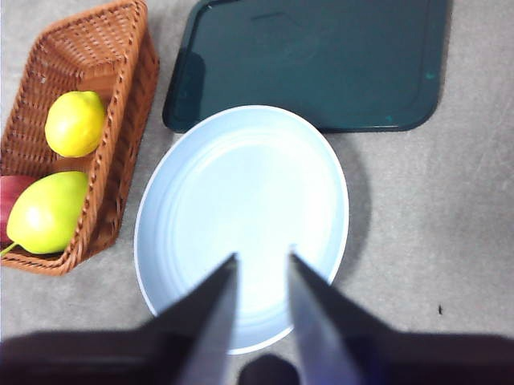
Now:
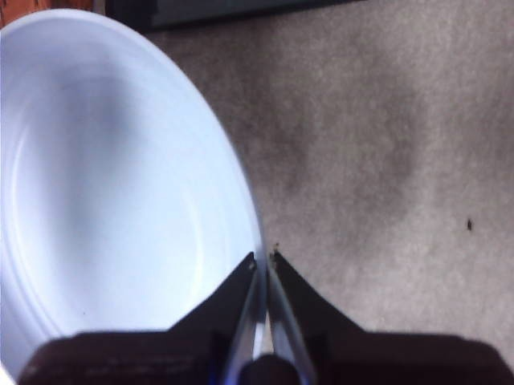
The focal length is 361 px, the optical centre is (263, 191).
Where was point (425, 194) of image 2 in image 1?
[406, 281]
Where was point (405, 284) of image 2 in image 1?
hidden
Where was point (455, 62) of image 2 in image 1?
[429, 183]
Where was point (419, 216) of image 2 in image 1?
[401, 299]
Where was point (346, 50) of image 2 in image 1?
[349, 165]
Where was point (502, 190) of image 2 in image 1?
[465, 283]
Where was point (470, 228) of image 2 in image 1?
[440, 313]
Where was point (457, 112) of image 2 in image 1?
[430, 220]
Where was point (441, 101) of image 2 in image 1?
[418, 210]
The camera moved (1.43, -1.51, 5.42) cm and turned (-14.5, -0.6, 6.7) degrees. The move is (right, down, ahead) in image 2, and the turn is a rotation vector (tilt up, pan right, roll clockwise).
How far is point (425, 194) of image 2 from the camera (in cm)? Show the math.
Match in image 1: (406, 281)
Lens distortion: small
With the camera's turn undone = (406, 281) rotated by (14.5, 0.6, -6.7) degrees = (411, 171)
Shift in y = 171 - 194 = -23 px
Pixels from centre = 171 - 191 = -20 px
Depth = (focal length * move down - pixels from centre * move ahead) / shift = (361 * (-1.51) - (-20) * 5.42) / (-23) = (-545.11 - (-108.4)) / (-23) = -436.71 / (-23) = 19.0 cm
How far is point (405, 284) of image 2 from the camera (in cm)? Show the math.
Match in image 1: hidden, so can't triangulate
Depth by eye: about 19.9 cm
